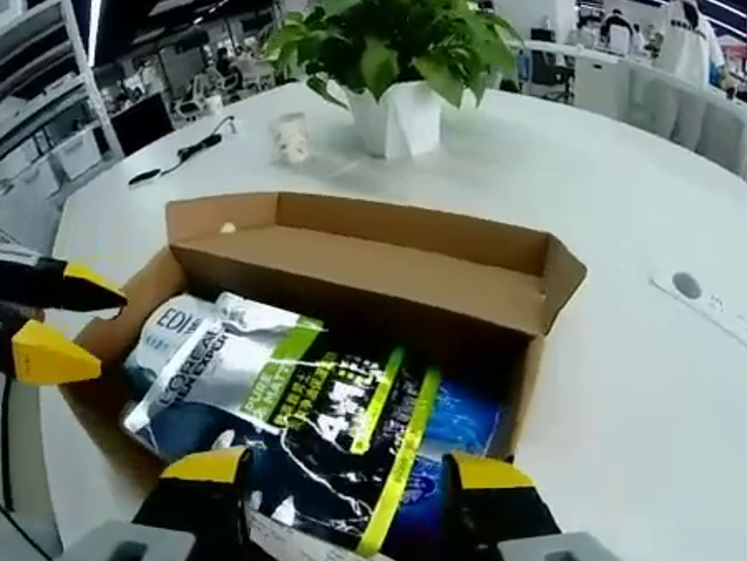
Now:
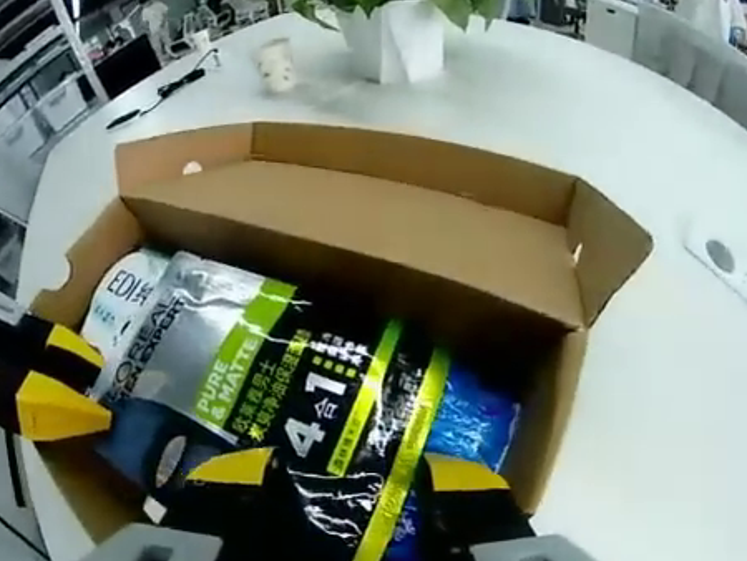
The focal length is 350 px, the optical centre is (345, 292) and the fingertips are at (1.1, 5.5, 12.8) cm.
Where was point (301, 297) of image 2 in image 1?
[325, 327]
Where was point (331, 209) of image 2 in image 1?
[349, 265]
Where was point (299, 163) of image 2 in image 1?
[318, 228]
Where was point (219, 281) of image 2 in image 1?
[260, 316]
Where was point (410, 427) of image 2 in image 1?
[413, 418]
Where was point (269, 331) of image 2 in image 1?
[304, 353]
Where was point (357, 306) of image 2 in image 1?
[372, 334]
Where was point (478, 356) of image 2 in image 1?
[465, 368]
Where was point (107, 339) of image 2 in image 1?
[159, 360]
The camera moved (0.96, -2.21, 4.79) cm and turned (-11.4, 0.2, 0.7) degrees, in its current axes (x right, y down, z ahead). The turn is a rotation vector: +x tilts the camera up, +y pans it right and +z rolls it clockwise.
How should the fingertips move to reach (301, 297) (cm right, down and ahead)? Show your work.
In image 1: (325, 327)
Lens distortion: small
Corrected for the turn = (325, 327) rotated by (11.4, -0.2, -0.7) degrees = (324, 257)
Parallax in y = 257 - 297 = -40 px
Pixels from centre = 257 - 292 = -35 px
Depth = (focal length * move down - pixels from centre * move ahead) / parallax = (350 * (-2.21) - (-35) * 4.79) / (-40) = (-773.5 - (-167.65)) / (-40) = -605.85 / (-40) = 15.1 cm
Right of the camera = (x - centre x) * depth / focal length = (301 - 345) * 15.1 / 350 = -1.9 cm
Down from the camera = (y - centre y) * depth / focal length = (297 - 292) * 15.1 / 350 = 0.2 cm
From the fingertips = (right, down, depth) - fingertips = (-1.9, 0.2, 15.1) - (1.1, 5.5, 12.8) = (-3.0, -5.3, 2.3) cm
Between the fingers? no
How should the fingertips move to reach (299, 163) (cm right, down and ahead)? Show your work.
In image 1: (318, 228)
Lens distortion: too large to triangulate
Depth ≈ 30.4 cm
Right of the camera ≈ -4.2 cm
Down from the camera ≈ -11.8 cm
From the fingertips = (right, down, depth) - fingertips = (-4.2, -11.8, 30.4) - (1.1, 5.5, 12.8) = (-5.3, -17.3, 17.6) cm
Between the fingers? no
